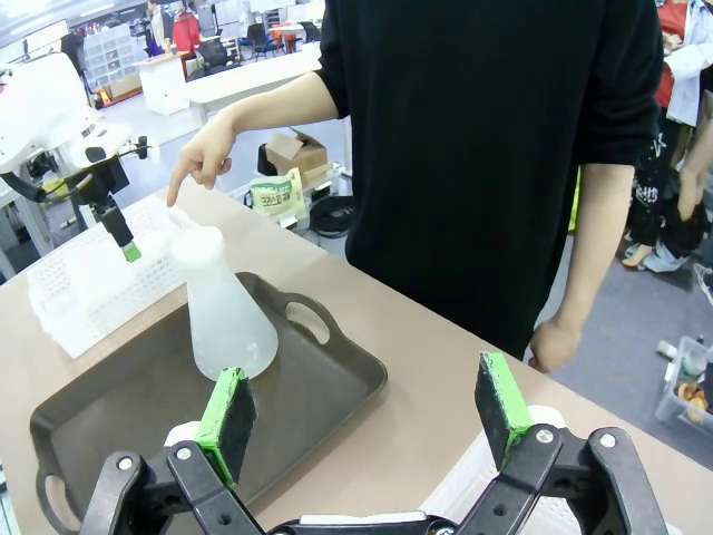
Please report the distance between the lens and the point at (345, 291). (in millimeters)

560 millimeters

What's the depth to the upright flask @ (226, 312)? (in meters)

0.40 meters

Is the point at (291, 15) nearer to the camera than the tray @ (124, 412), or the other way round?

the tray @ (124, 412)

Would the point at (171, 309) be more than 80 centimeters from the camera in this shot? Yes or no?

no

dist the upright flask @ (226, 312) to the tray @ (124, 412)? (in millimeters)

196 millimeters

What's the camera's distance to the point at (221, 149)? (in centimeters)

52 centimeters

